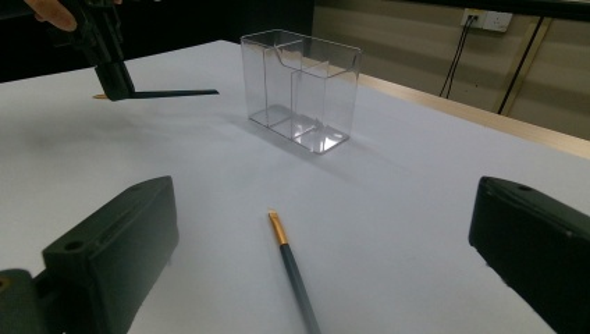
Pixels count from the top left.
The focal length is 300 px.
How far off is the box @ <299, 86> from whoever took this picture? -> About 29.9 cm from the camera.
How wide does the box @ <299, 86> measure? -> Probably around 13.5 cm.
